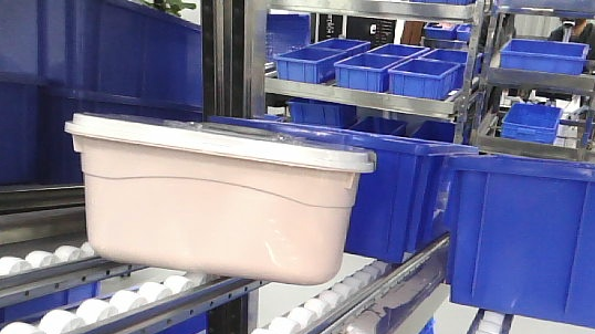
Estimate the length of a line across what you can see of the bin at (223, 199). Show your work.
Actual span ≈ 27.1 cm
Edges: (85, 182), (350, 216)
Span in the image = √((350 − 85)² + (216 − 182)²) = 267 px
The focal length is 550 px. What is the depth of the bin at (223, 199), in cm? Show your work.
Depth = focal length × actual span / span in the image = 550 × 27.1 / 267 = 55.8 cm
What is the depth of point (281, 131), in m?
0.757
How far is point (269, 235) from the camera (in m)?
0.549
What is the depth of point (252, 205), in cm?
53.7
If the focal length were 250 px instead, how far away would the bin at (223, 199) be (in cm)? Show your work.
Depth = focal length × actual span / span in the image = 250 × 27.1 / 267 = 25.4 cm
